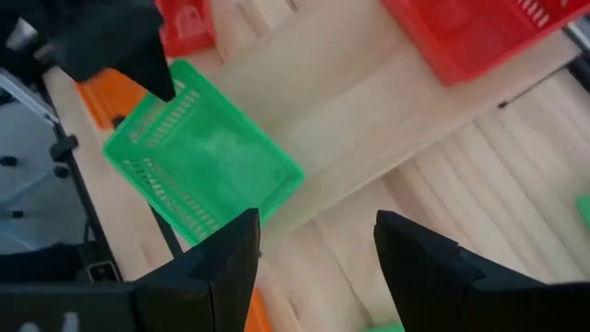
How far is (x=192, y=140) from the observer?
0.328m

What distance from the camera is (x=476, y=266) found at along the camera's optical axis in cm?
6.4

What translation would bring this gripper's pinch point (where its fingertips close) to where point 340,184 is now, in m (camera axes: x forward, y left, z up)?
(0.187, -0.038, 0.001)

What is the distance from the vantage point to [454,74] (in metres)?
0.251

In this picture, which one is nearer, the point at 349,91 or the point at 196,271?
the point at 196,271

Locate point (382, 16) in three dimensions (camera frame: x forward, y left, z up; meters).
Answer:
(0.310, -0.094, 0.159)

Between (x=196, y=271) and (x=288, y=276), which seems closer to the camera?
(x=196, y=271)

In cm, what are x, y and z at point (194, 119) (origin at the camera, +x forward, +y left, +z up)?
(31.7, 10.4, 5.1)

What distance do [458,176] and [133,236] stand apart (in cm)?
51.6

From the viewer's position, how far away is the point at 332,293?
0.421m

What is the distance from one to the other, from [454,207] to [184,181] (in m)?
0.347

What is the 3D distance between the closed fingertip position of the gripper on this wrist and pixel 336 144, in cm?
20.1

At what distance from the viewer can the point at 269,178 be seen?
0.308m

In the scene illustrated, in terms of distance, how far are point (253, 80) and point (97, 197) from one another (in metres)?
0.393

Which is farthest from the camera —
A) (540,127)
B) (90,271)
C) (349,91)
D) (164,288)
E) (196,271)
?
(90,271)

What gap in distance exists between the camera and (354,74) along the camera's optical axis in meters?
0.308

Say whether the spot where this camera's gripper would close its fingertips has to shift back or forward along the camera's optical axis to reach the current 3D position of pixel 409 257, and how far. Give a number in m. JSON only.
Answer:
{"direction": "back", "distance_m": 0.028}

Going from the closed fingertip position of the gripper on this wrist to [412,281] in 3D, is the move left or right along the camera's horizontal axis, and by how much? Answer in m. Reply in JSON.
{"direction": "right", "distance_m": 0.022}

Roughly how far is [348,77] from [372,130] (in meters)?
0.062

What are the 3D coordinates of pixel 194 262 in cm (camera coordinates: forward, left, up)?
(6.5, 2.1, -2.1)

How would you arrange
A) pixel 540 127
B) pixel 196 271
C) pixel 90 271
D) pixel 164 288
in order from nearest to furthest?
pixel 164 288 < pixel 196 271 < pixel 540 127 < pixel 90 271

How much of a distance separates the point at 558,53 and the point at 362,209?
0.267 meters

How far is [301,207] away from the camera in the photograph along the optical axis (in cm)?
30.2

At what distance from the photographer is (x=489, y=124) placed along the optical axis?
400 mm

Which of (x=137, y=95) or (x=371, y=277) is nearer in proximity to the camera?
(x=371, y=277)

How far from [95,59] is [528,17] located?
337 millimetres

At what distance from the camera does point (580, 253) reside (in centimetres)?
36.7
